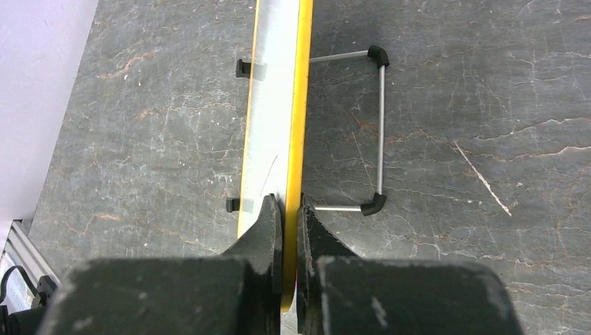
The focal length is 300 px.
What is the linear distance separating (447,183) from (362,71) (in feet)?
0.434

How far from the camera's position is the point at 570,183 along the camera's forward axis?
0.678 ft

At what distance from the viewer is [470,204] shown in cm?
23.5

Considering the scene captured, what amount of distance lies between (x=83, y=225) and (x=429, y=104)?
57.1 centimetres

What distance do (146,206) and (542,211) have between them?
45.3cm

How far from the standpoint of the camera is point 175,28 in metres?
0.456

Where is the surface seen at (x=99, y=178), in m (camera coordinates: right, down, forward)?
(-0.334, 0.017, 0.513)

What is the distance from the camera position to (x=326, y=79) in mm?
313

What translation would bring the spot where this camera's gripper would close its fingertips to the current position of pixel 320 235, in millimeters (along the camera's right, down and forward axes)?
(10, 4, -55)

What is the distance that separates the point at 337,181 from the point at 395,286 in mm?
263

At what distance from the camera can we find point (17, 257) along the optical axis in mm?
639

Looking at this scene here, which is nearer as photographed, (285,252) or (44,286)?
(285,252)

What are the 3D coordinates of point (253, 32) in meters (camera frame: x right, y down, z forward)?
(-0.051, -0.169, 0.373)

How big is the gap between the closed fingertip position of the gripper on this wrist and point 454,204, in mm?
159

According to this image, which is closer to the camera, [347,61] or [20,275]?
[347,61]

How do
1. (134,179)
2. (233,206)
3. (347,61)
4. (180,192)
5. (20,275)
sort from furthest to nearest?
(20,275)
(134,179)
(180,192)
(233,206)
(347,61)

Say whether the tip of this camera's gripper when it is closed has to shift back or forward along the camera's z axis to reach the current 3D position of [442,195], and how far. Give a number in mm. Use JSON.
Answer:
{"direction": "forward", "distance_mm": 96}

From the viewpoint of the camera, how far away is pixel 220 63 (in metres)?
0.396

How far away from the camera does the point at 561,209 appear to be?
0.680 ft

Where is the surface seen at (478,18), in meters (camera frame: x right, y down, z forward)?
(0.153, -0.125, 0.248)

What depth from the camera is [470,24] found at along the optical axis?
0.822 feet

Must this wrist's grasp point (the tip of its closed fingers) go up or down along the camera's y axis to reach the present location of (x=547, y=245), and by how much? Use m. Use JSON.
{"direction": "down", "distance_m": 0.037}

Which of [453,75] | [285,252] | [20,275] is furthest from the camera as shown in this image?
[20,275]

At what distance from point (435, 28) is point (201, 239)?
33.9cm

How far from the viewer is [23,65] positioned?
598mm

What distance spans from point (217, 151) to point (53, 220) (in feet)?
1.444

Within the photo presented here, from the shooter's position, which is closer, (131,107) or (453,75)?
(453,75)
